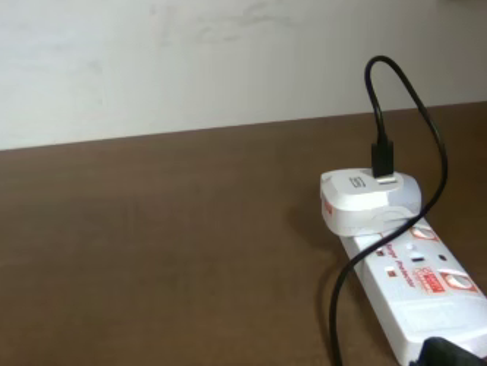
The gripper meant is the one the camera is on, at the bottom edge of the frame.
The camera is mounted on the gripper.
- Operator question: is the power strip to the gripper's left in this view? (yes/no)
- no
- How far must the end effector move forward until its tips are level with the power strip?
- That'd be 6.5 in.
